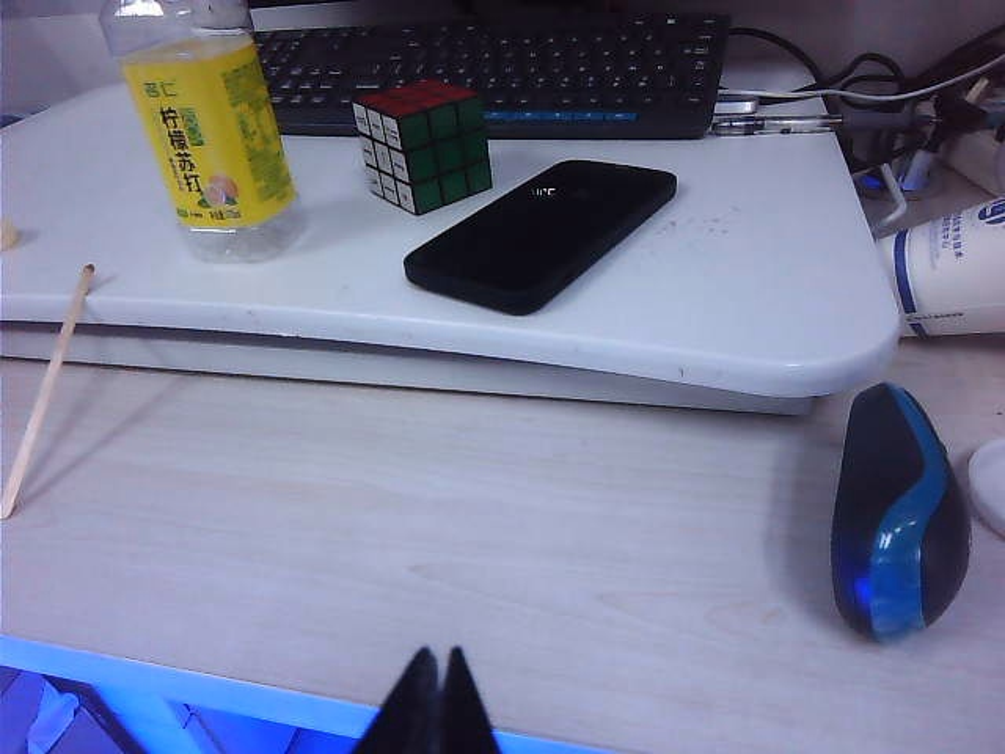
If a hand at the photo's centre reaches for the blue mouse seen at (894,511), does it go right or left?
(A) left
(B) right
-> (B)
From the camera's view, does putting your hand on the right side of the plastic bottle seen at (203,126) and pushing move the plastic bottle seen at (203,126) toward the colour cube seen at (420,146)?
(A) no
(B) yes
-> (A)
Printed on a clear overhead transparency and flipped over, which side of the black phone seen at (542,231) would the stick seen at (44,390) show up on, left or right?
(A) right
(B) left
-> (A)
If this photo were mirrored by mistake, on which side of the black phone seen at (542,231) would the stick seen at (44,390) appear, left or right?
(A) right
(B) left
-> (A)
